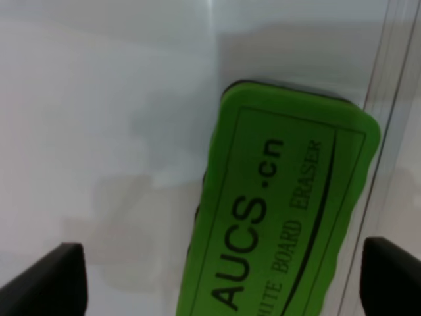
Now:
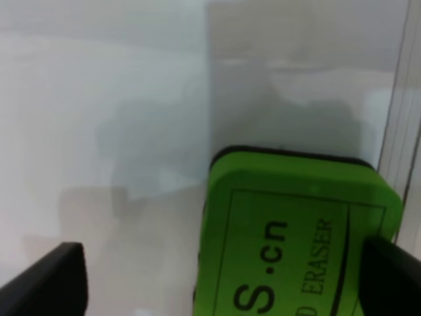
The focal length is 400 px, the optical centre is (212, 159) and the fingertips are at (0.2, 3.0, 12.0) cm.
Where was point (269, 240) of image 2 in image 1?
[267, 156]
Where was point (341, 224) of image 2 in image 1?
[328, 146]
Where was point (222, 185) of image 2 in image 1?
[231, 102]
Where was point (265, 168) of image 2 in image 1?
[268, 92]
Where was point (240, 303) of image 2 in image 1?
[237, 213]
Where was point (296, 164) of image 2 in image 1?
[294, 94]
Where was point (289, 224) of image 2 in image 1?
[284, 142]
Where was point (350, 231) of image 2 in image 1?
[335, 153]
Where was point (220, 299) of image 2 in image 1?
[220, 207]
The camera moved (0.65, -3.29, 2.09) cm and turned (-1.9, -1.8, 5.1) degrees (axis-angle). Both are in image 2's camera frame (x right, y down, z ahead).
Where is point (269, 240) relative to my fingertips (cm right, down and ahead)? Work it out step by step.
Match in image 1: (267, 156)
Lens distortion: small
Corrected for the turn = (267, 156) rotated by (1.9, 1.8, -5.1) degrees = (279, 137)
Disparity in y = 137 - 240 = -103 px
Pixels from centre = 137 - 159 = -22 px
Depth = (focal length * move down - pixels from centre * move ahead) / disparity = (400 * (-3.29) - (-22) * 2.09) / (-103) = (-1316 - (-45.98)) / (-103) = -1270.02 / (-103) = 12.3 cm
Right of the camera = (x - centre x) * depth / focal length = (269 - 212) * 12.3 / 400 = 1.8 cm
Down from the camera = (y - centre y) * depth / focal length = (240 - 159) * 12.3 / 400 = 2.5 cm
From the fingertips = (right, down, depth) - fingertips = (1.8, 2.5, 12.3) - (0.2, 3.0, 12.0) = (1.6, -0.5, 0.3) cm
If I closed now, would that point be between the fingertips? yes
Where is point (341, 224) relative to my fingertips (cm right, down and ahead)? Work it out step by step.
Match in image 1: (328, 146)
Lens distortion: small
Corrected for the turn = (328, 146) rotated by (1.9, 1.8, -5.1) degrees = (340, 122)
Disparity in y = 122 - 224 = -102 px
Pixels from centre = 122 - 159 = -37 px
Depth = (focal length * move down - pixels from centre * move ahead) / disparity = (400 * (-3.29) - (-37) * 2.09) / (-102) = (-1316 - (-77.33)) / (-102) = -1238.67 / (-102) = 12.1 cm
Right of the camera = (x - centre x) * depth / focal length = (341 - 212) * 12.1 / 400 = 3.9 cm
Down from the camera = (y - centre y) * depth / focal length = (224 - 159) * 12.1 / 400 = 2.0 cm
From the fingertips = (right, down, depth) - fingertips = (3.9, 2.0, 12.1) - (0.2, 3.0, 12.0) = (3.7, -1.0, 0.1) cm
If I closed now, would that point be between the fingertips? maybe
